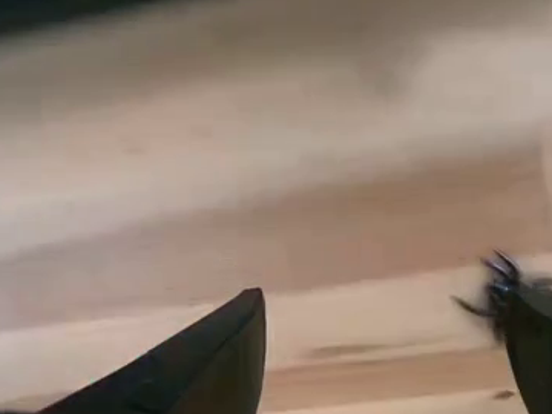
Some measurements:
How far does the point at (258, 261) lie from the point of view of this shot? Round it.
Roughly 17 cm
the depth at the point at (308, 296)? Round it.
Roughly 17 cm
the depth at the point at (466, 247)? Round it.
Roughly 15 cm
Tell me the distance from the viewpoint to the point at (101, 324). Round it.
Roughly 19 cm
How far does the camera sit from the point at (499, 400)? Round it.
Roughly 16 cm
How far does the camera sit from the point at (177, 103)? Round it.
Roughly 17 cm
